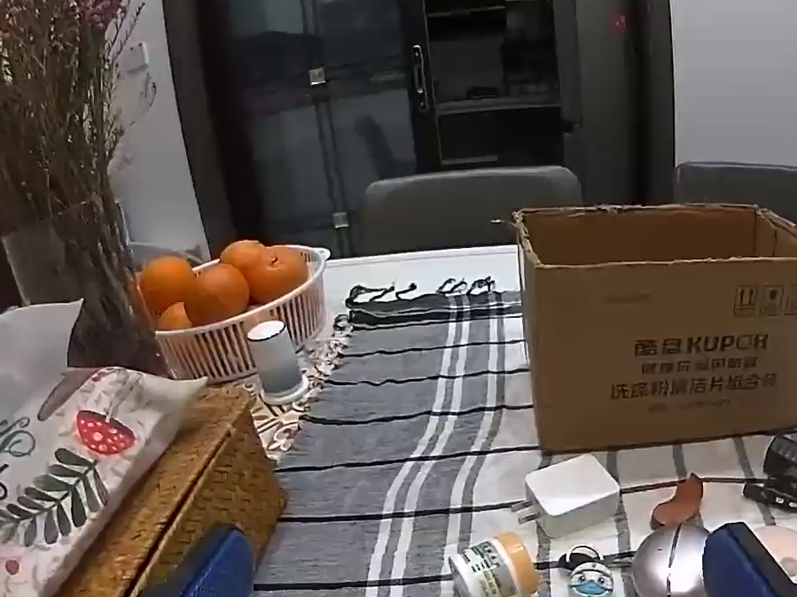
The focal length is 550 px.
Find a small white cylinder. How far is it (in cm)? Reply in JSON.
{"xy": [272, 356], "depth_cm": 49.0}
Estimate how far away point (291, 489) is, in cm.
40.1
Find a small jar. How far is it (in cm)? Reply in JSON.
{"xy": [491, 575], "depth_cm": 28.0}
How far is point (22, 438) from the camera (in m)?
0.217
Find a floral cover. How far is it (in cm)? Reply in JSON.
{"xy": [56, 497], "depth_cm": 21.4}
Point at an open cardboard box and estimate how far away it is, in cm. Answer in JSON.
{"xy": [680, 338], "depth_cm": 35.3}
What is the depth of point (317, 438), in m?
0.453
